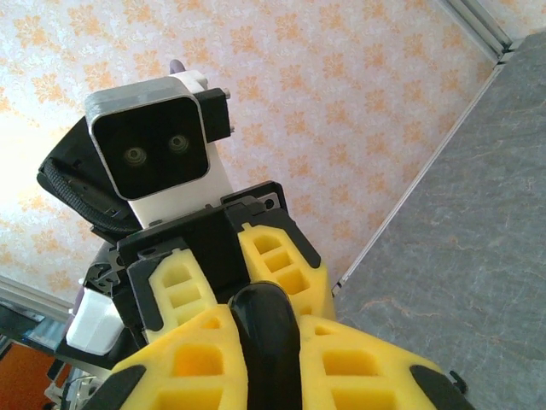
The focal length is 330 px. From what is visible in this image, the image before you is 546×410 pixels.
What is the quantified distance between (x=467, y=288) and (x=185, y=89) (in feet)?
1.708

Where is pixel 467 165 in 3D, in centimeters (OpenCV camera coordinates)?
(36.3, -7.0, 62.7)

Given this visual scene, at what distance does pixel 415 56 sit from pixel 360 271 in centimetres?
48.9

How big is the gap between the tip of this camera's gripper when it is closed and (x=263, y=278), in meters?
0.037

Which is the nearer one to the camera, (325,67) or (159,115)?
(159,115)

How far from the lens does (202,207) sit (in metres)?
0.174

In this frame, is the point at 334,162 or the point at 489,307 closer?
the point at 489,307

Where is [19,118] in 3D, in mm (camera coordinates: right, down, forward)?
(-485, -158, 622)

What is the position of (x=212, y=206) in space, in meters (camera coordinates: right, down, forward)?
(-0.034, 0.002, 0.177)

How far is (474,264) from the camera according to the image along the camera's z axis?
1.676 feet

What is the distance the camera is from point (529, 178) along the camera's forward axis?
1.661 feet

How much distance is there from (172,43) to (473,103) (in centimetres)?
62.9

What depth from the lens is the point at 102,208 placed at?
0.218 m

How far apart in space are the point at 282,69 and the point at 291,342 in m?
0.679

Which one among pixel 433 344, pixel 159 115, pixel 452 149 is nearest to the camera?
pixel 159 115

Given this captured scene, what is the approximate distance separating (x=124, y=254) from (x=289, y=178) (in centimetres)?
62.0

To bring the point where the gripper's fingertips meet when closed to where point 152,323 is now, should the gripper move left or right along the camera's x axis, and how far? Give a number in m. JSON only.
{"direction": "left", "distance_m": 0.044}

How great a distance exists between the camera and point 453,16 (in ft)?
2.351

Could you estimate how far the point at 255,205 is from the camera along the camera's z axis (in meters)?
0.169

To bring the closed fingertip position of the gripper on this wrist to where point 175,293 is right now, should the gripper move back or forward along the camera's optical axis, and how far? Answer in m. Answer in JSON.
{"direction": "forward", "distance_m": 0.031}

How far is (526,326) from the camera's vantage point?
40.9cm

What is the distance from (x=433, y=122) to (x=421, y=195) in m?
0.208

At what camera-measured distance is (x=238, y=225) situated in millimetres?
153

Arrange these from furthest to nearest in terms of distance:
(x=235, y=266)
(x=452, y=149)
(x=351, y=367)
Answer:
(x=452, y=149), (x=235, y=266), (x=351, y=367)

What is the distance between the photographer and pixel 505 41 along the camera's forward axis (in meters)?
0.727

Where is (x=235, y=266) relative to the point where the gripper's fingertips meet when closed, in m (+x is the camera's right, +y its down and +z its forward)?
(-0.022, -0.002, 0.081)

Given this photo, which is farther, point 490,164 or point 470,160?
point 470,160
